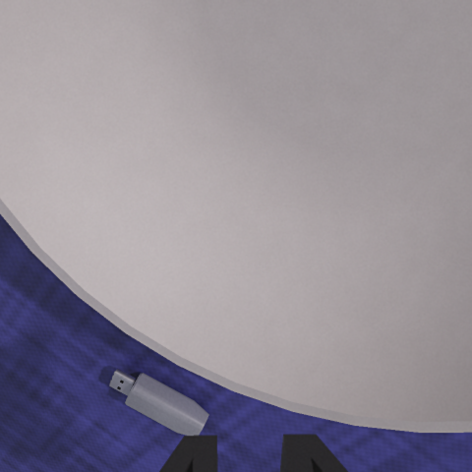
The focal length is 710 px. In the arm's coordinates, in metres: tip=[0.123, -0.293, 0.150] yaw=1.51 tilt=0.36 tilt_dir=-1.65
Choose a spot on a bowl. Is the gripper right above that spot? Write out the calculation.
Bowl: at (320, 190)
Spot straight below the gripper: (346, 203)
Offset right in the image: about -0.006 m
Offset up in the image: about 0.002 m
Image right, in the arm's axes = (cos(yaw), sin(yaw)) = (cos(1.51), sin(1.51)) = (0.061, 0.998)
Image up, in the arm's axes = (-sin(yaw), cos(yaw)) = (-0.998, 0.061)
Move = offset right * image right + offset up * image up = -0.006 * (0.061, 0.998) + 0.002 * (-0.998, 0.061) = (-0.002, -0.006) m
Goal = tip + move = (0.123, -0.293) + (-0.002, -0.006) = (0.121, -0.299) m
Length of the move = sqrt((-0.002)^2 + (-0.006)^2) = 0.006 m
Lined up (within 0.02 m)? 0.006 < 0.02, so yes
